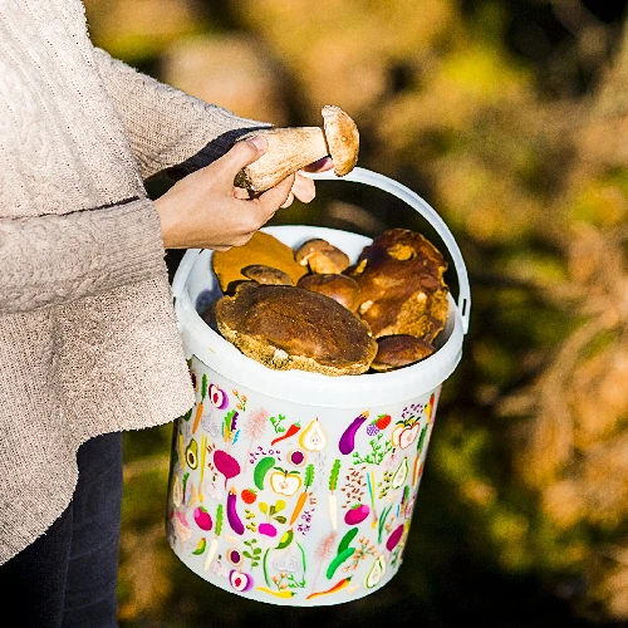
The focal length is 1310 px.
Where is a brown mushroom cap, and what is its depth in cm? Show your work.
Pixel: (295, 329)
Edges: (216, 307), (376, 352)
Apparent size = √((376 - 216)² + (352 - 307)²) = 166 px
Real size ≈ 15.0 cm
Distance from the camera = focal length · real size / apparent size = 1310 · 15.0 / 166 = 118.4 cm
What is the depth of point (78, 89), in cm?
106.7
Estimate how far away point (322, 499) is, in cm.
122.4
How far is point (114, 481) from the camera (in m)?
1.280
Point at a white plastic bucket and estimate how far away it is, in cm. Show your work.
Pixel: (310, 466)
Edges: (258, 598), (374, 172)
Apparent size = √((374 - 258)² + (598 - 172)²) = 442 px
Real size ≈ 41.7 cm
Distance from the camera = focal length · real size / apparent size = 1310 · 41.7 / 442 = 123.6 cm
